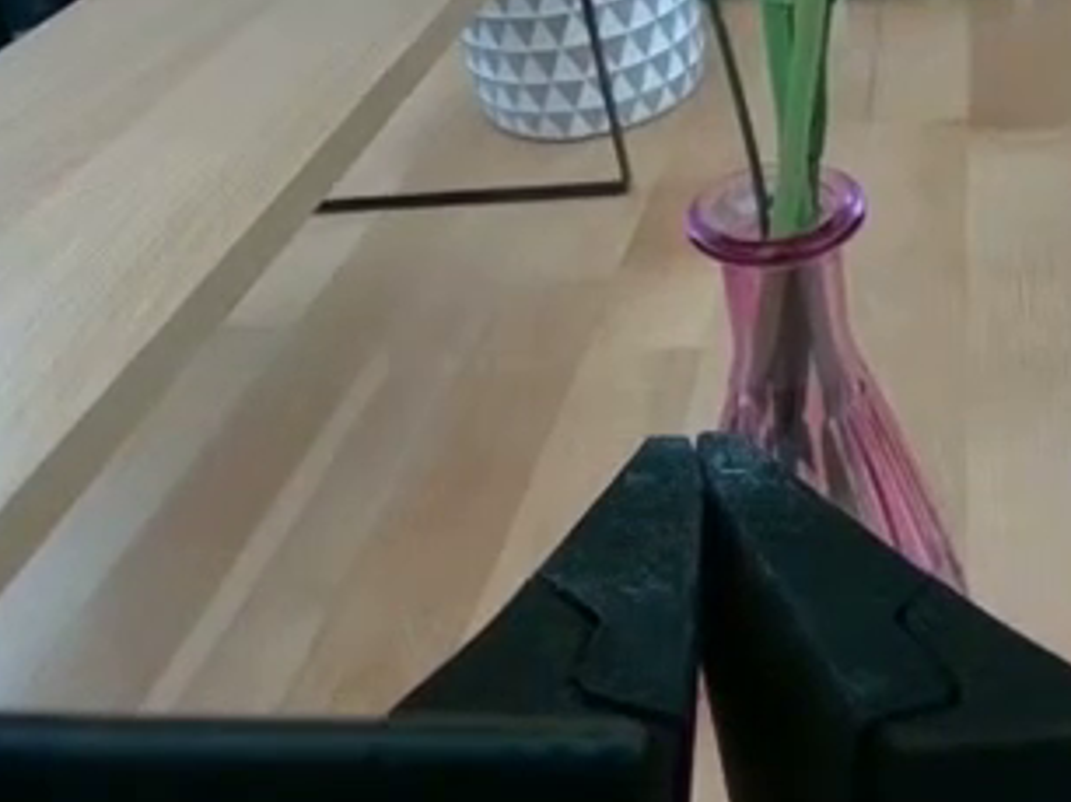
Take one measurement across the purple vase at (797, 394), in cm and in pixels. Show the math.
Physical size: about 3.3 cm
Opposite edges: (722, 414), (871, 375)
Size in the image = sqrt((871 - 722)^2 + (414 - 375)^2) = 154 px
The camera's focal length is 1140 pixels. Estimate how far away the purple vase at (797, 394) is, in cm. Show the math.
Distance from the camera = focal length * physical size / size in the image = 1140 * 3.3 / 154 = 24.4 cm
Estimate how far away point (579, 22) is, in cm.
56.0
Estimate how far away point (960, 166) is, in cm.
50.2
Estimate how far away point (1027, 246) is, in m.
0.44
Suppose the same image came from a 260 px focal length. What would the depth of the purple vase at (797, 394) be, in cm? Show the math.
Distance from the camera = focal length * physical size / size in the image = 260 * 3.3 / 154 = 5.6 cm
